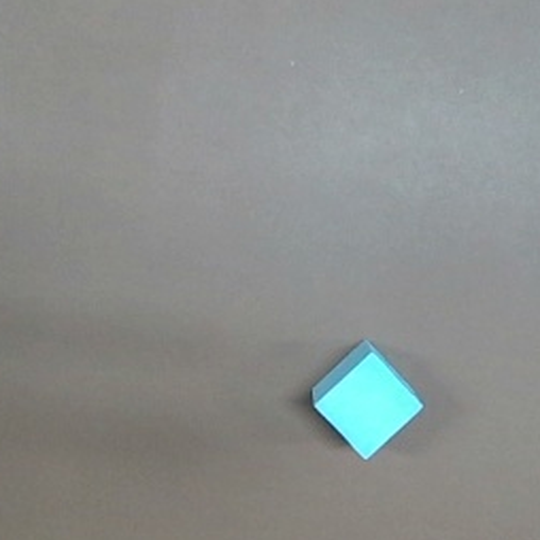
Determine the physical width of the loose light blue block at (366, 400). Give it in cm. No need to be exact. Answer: It measures about 7 cm.
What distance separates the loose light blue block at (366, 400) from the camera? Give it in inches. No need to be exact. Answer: 24 in or so.
